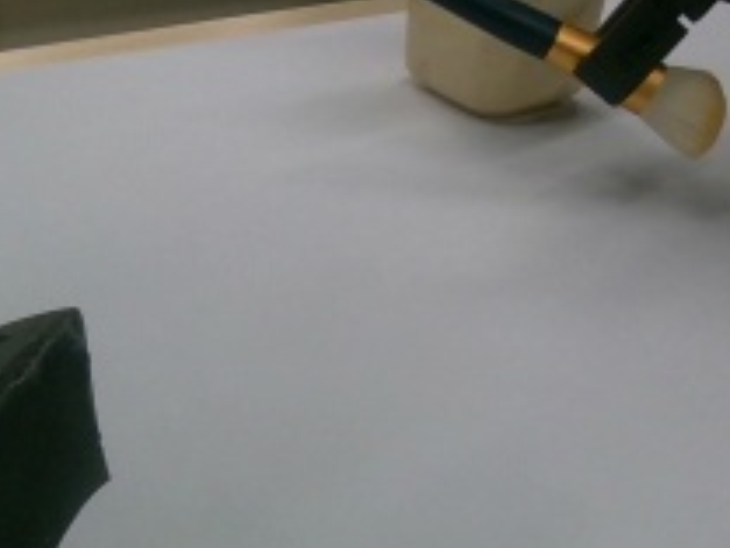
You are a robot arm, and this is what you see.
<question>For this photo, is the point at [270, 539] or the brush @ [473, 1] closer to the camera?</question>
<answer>the point at [270, 539]</answer>
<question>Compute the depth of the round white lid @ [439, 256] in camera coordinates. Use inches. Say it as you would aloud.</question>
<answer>not in the image</answer>
